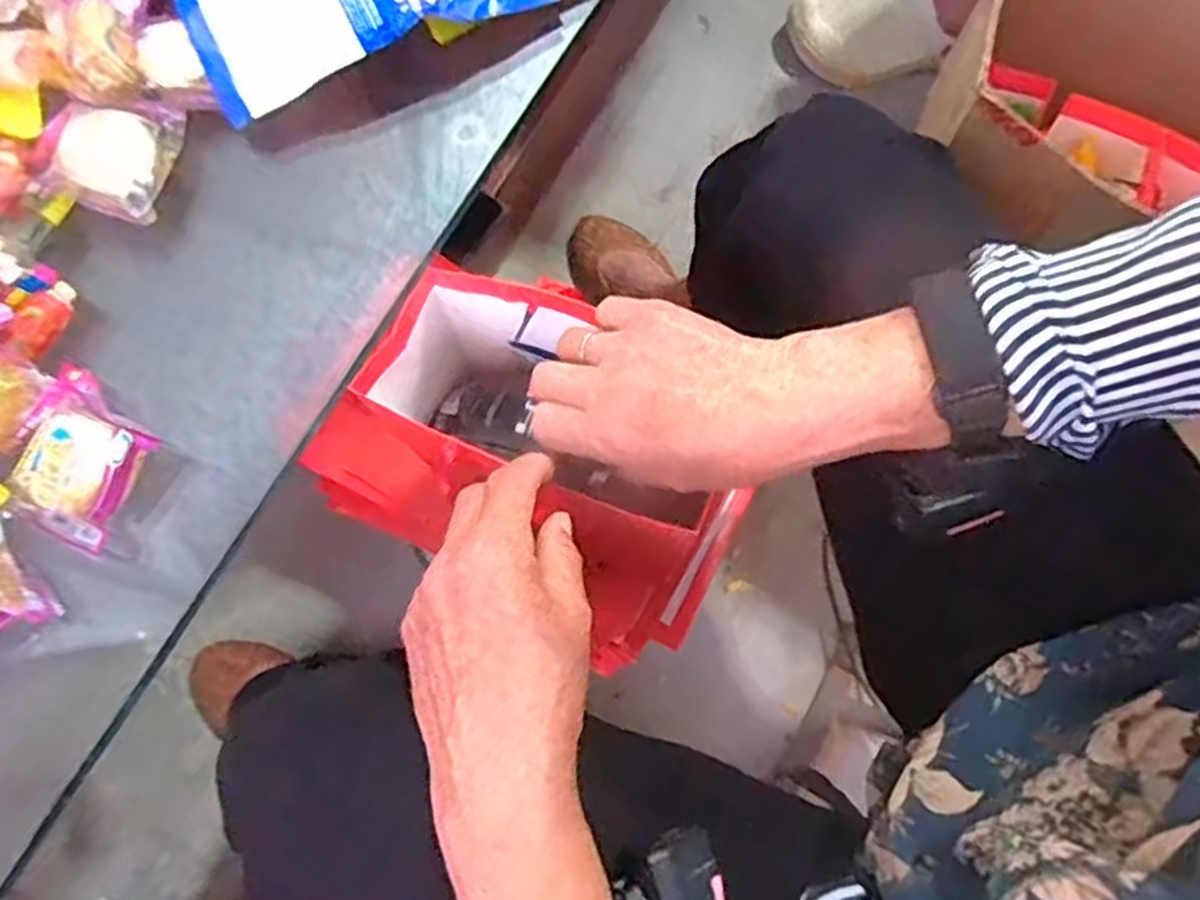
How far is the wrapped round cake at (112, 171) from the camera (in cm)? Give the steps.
Edges: (38, 145), (183, 145)
Actual size: about 6.7 cm
Apparent size = 183 - 38 = 145 px
Focal length: about 810 px
Distance = focal length * actual size / apparent size = 810 * 6.7 / 145 = 37.4 cm
